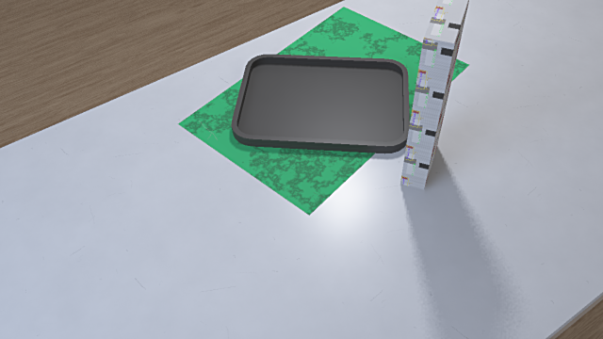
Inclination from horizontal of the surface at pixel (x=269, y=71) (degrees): 0
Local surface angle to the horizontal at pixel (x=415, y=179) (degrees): 90
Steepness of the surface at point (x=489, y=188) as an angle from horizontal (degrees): 0
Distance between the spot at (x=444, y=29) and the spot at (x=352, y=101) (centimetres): 26.5
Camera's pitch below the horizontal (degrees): 49
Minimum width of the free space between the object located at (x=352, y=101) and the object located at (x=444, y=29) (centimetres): 0.8
